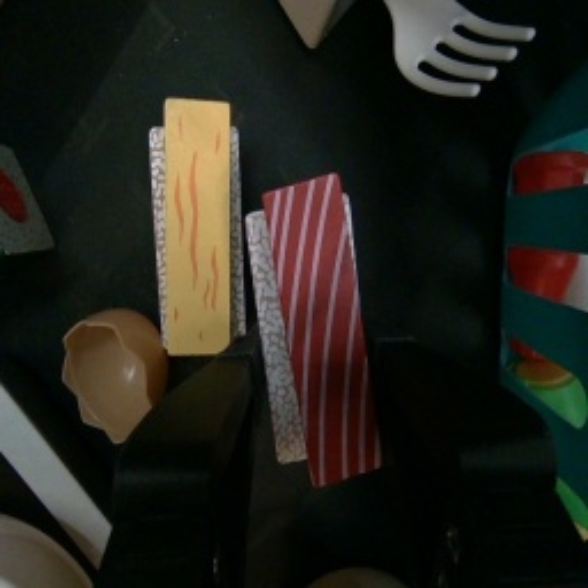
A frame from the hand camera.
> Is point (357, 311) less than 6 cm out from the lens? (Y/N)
N
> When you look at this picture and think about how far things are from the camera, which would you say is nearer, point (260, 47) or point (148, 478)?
point (148, 478)
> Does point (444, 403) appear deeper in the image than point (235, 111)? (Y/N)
N
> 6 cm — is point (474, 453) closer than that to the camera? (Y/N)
N
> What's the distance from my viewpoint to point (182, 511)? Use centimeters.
7.0
